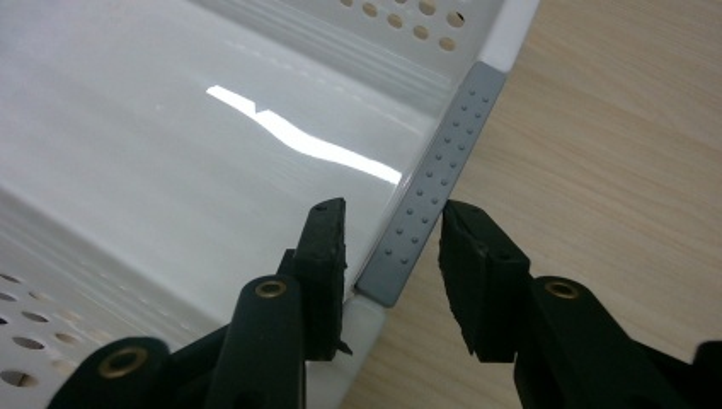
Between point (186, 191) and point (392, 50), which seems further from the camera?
point (392, 50)

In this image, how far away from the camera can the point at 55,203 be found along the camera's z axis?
7.25 inches

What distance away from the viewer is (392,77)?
210mm

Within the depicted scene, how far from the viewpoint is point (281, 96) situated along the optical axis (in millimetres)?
206

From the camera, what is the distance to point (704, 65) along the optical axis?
0.218 meters

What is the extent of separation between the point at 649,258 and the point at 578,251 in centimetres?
3.5

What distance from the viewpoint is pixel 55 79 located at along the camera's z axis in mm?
207

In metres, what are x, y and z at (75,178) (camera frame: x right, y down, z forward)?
(-0.146, -0.013, 0.189)

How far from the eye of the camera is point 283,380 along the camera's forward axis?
4.9 centimetres

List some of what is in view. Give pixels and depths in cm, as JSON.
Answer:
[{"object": "basket", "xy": [169, 128], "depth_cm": 19.9}, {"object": "grey dotted handle strip", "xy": [441, 145], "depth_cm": 9.7}]

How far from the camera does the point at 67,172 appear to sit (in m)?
0.190

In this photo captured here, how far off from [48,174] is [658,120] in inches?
12.94

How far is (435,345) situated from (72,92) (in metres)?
0.234

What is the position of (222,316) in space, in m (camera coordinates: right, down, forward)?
(-0.063, 0.051, 0.169)

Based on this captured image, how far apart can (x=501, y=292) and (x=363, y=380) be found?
4.34 inches

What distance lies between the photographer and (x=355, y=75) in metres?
0.211

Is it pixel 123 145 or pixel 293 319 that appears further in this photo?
pixel 123 145
